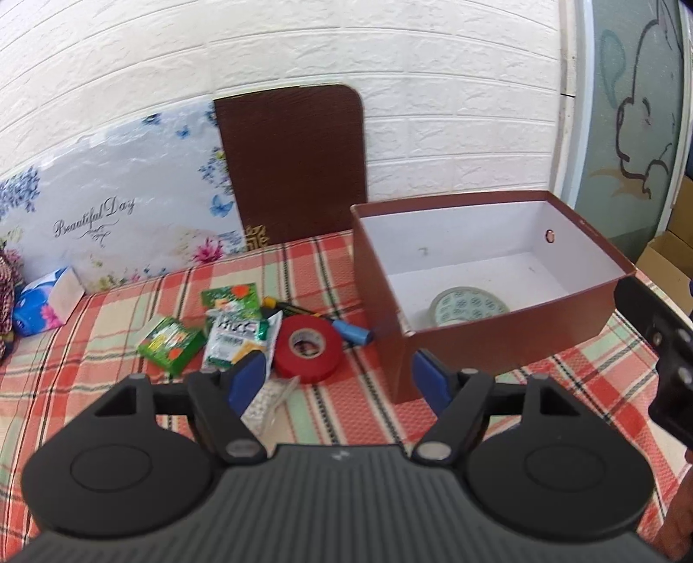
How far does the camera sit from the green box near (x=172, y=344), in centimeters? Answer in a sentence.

The green box near (x=172, y=344) appears at a camera distance of 31.2 cm.

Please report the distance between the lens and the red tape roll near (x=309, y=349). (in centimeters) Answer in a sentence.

Along the camera's viewing axis, the red tape roll near (x=309, y=349) is 30.7 cm out.

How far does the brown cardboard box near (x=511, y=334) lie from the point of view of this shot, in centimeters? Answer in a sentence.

Seen from the camera, the brown cardboard box near (x=511, y=334) lies at a depth of 22.4 cm.

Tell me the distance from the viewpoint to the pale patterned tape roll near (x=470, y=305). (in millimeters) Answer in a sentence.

The depth of the pale patterned tape roll near (x=470, y=305) is 310 mm.

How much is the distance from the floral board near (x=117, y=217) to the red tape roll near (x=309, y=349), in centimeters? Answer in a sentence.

A straight line from the floral board near (x=117, y=217) to the red tape roll near (x=309, y=349) would be 36.0 cm long.

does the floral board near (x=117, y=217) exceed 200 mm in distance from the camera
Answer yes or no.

Yes

